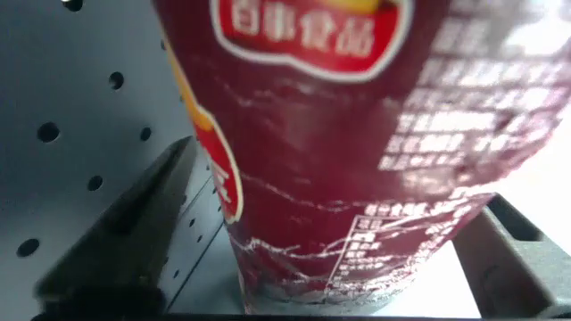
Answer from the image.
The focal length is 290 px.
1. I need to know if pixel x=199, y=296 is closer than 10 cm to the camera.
No
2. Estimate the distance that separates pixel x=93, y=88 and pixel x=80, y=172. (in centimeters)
2.3 cm
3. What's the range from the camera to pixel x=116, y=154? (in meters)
0.090 m
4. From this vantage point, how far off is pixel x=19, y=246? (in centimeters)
7.2 cm
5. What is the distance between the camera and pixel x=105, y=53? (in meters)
0.075 m
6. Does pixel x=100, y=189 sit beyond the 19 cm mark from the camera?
No
